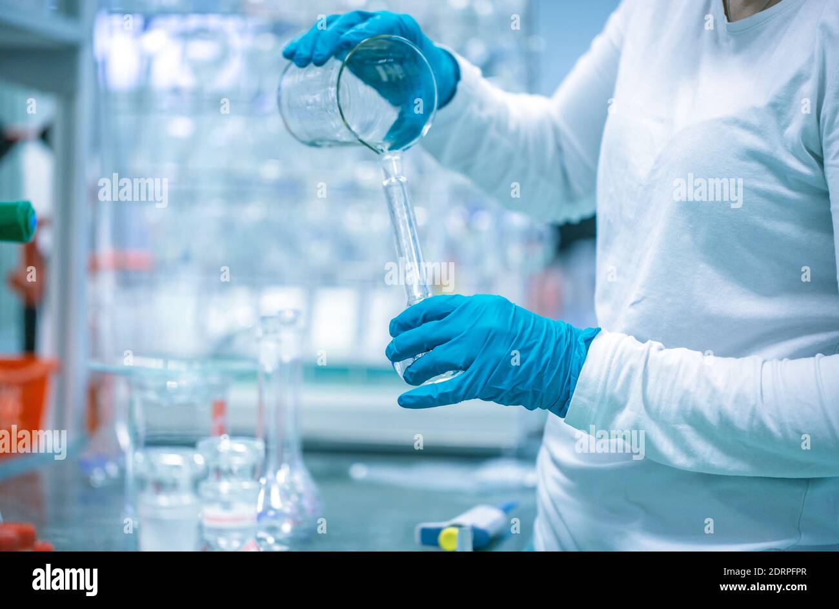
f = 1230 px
Let's figure out how wide the blue nitrile glove at pixel column 487, row 354 is.
1. 150 mm
2. 91 mm
3. 55 mm
4. 249 mm
2
At what distance from the camera does the blue nitrile glove at pixel column 487, row 354 appear?
1. 1074 mm
2. 738 mm
1
